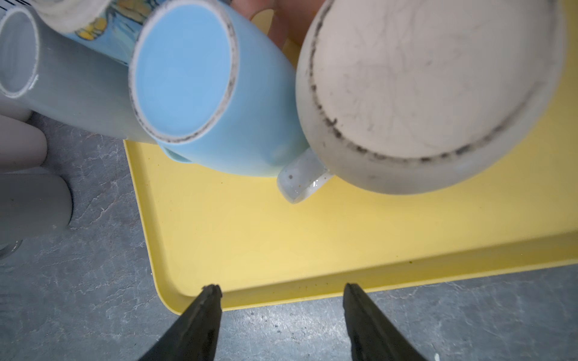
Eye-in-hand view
Prompt: Numbering the items starting from the image's left edge, which gets number 1, the white mug at [426, 83] or the light blue mug at [211, 79]?
Response: The light blue mug

Prompt: If a reach ended at the light blue mug at [211, 79] instead of the white mug at [426, 83], which way must the arm go to fix it, right or left?
Response: Right

